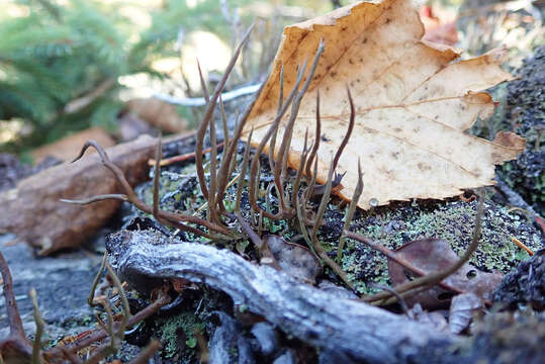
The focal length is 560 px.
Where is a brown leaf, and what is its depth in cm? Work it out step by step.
Position in the image: (440, 262)
Endpoints: (388, 259), (494, 287)
Size in pixels = √((494 − 388)² + (287 − 259)²) = 110 px
Actual size ≈ 2.1 cm
Distance = focal length × actual size / size in pixels = 560 × 2.1 / 110 = 10.7 cm
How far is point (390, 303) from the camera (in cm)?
10.2
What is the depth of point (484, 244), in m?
0.119
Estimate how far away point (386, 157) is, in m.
0.132
